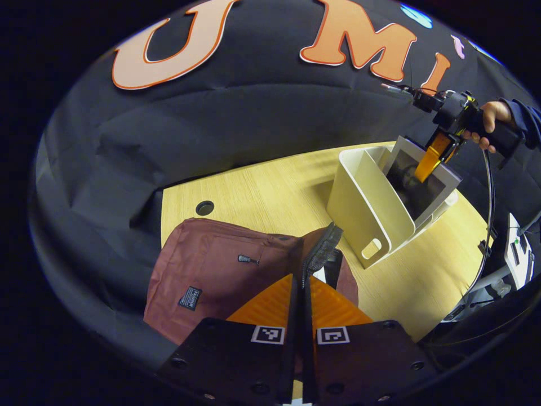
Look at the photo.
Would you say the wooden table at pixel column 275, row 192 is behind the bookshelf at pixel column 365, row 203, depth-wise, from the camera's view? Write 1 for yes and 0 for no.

1

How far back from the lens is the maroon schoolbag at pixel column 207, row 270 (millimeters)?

301

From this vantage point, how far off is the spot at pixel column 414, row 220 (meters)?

0.305

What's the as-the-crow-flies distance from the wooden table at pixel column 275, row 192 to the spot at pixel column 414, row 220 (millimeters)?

389

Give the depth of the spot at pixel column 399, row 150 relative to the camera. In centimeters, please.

30.4

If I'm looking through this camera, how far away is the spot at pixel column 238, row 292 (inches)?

11.1

